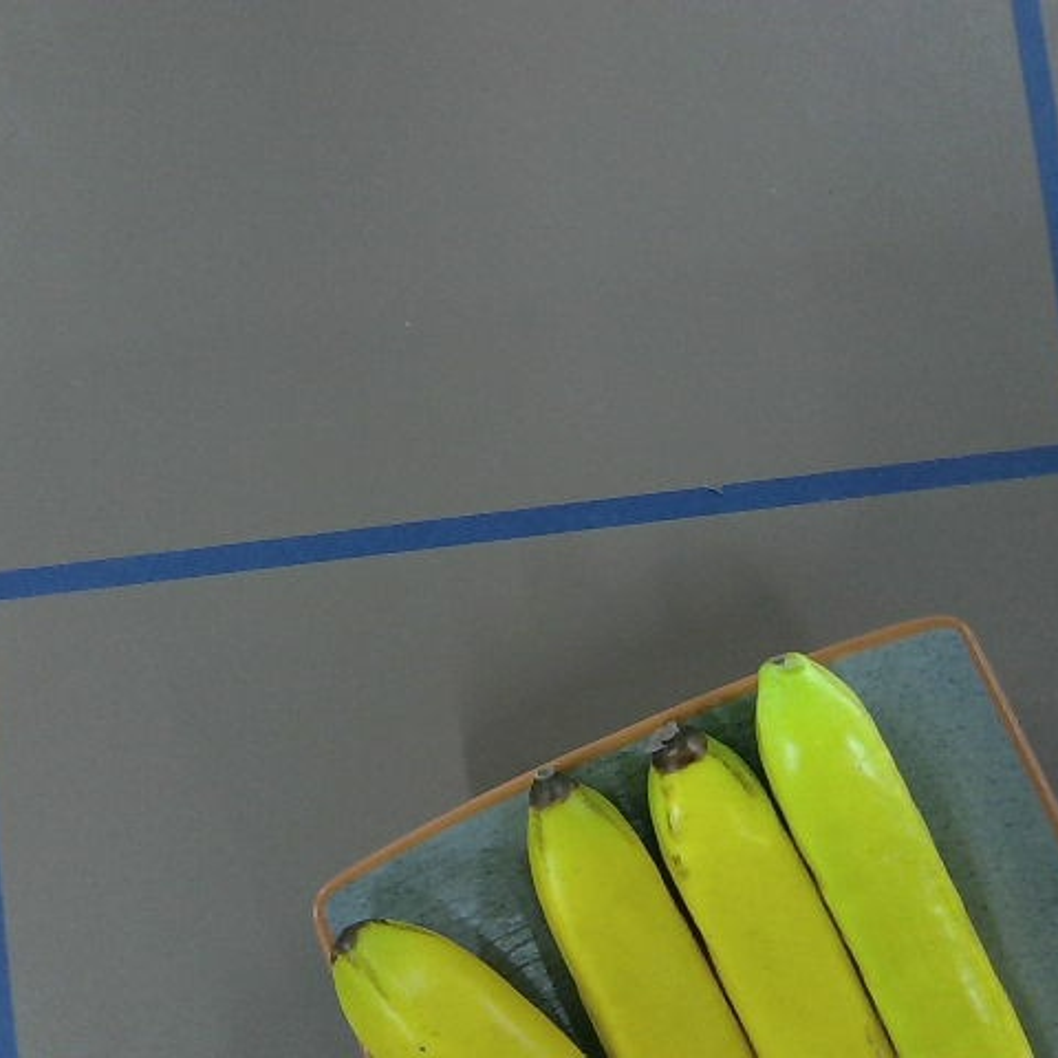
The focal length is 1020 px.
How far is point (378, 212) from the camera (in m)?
0.367
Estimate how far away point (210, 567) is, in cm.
36.2
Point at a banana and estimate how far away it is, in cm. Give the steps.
Pixel: (860, 832)
Endpoints: (824, 894), (933, 842)
Span in pixels = sqrt((933 - 824)^2 + (894 - 842)^2) = 121 px
Actual span: about 3.4 cm
Distance = focal length * actual span / span in pixels = 1020 * 3.4 / 121 = 28.7 cm
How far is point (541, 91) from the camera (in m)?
0.369
